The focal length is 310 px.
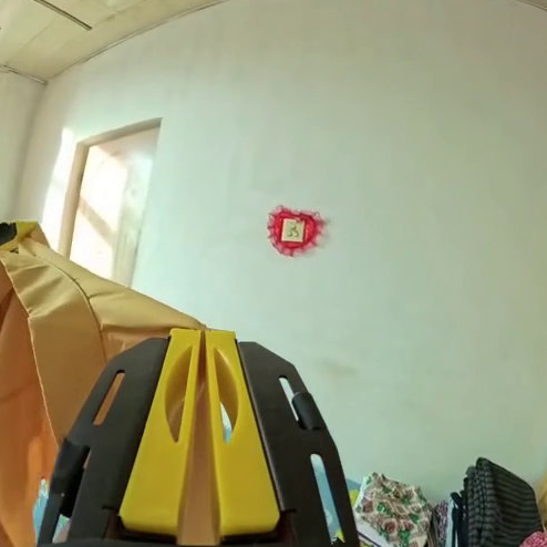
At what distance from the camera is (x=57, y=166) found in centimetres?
322.3

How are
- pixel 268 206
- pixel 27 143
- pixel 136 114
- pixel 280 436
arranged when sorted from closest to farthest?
pixel 280 436 → pixel 268 206 → pixel 136 114 → pixel 27 143

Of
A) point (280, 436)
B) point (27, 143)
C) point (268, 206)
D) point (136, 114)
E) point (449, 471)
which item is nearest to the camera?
point (280, 436)

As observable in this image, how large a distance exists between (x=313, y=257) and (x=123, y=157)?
90.05 inches

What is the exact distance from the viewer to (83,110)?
3.11 metres

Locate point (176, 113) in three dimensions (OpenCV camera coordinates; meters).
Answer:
(-0.782, -1.462, 2.526)

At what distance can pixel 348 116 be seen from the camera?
6.512 feet

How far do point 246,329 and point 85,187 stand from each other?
2.65 metres

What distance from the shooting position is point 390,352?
5.723 ft

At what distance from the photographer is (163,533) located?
44 millimetres

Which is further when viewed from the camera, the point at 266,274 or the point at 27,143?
the point at 27,143

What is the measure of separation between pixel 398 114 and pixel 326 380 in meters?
1.75

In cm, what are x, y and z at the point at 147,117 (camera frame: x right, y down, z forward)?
(-111.0, -154.7, 265.9)

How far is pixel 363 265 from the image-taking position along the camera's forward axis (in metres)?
1.87

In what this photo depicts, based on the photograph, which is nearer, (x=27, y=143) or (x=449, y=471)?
(x=449, y=471)

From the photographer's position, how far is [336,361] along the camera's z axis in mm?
1863

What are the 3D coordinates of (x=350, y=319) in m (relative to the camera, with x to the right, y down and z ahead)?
(0.472, 0.263, 1.864)

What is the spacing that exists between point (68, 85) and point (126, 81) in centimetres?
143.6

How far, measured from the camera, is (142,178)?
2.75 m

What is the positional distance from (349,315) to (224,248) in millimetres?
995

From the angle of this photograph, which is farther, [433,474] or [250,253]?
[250,253]

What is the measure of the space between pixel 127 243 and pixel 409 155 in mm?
2471

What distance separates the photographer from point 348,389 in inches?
71.12
